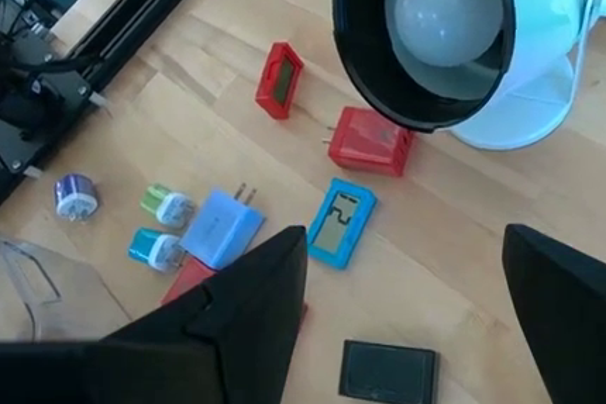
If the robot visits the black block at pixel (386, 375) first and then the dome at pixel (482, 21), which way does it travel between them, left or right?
Right.

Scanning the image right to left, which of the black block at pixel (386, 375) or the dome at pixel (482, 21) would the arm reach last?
The black block.

